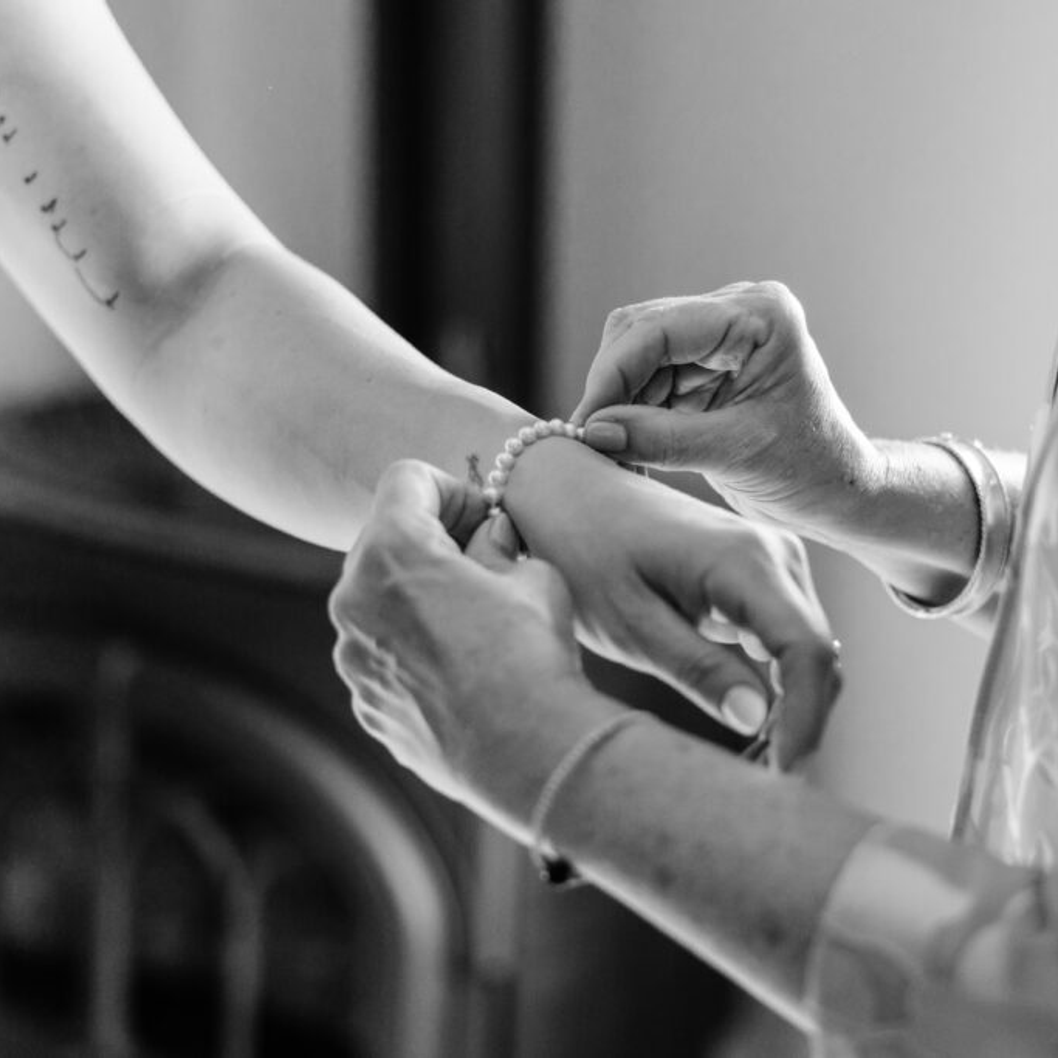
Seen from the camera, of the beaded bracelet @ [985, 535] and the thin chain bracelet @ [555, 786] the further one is the beaded bracelet.
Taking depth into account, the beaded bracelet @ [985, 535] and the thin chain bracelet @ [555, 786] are 34.9 centimetres apart.
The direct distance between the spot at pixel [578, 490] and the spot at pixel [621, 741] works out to 14.1 centimetres.
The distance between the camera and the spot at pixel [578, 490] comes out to 88.2 centimetres.
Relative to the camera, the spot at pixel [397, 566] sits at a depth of 81.5 centimetres.
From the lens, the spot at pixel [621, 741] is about 76.6 centimetres away.
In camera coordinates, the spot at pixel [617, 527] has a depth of 85.6 centimetres.
